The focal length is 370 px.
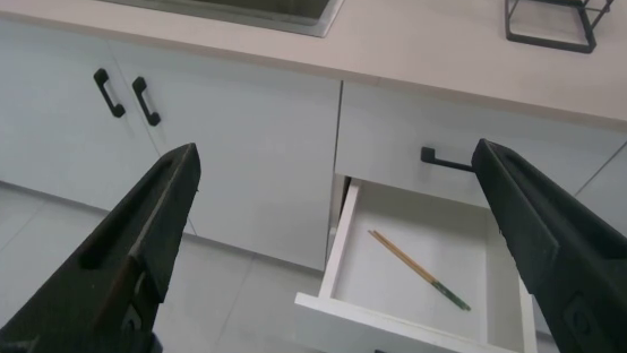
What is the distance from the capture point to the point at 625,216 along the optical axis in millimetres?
554

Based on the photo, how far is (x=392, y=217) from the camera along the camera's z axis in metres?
0.809

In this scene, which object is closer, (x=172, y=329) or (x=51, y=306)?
(x=51, y=306)

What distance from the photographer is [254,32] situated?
0.511 m

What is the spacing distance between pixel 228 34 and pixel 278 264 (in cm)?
73.8

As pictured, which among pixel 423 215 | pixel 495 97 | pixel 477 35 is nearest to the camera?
pixel 495 97

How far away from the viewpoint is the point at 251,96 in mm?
558

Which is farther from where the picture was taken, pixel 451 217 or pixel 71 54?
pixel 451 217

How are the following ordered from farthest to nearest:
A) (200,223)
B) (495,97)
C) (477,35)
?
(200,223) > (477,35) > (495,97)

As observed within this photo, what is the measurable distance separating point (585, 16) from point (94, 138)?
3.124 feet

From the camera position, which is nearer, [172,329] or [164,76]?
[164,76]

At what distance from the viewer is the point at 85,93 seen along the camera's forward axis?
2.184 ft

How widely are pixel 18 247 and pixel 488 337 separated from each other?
1289mm

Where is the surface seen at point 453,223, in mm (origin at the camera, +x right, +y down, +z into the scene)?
(303, 103, 806)

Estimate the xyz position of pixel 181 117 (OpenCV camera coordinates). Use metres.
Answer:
(-0.235, -0.105, 0.645)

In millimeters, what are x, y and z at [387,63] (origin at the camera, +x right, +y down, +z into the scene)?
(95, -146, 475)

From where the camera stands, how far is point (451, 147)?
53.6 cm

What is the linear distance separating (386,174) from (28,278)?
107.7cm

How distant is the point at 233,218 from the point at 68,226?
0.630 meters

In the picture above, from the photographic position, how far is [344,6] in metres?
0.573

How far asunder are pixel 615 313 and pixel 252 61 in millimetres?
475

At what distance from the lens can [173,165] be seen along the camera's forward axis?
0.113m

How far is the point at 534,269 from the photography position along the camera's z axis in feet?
0.320
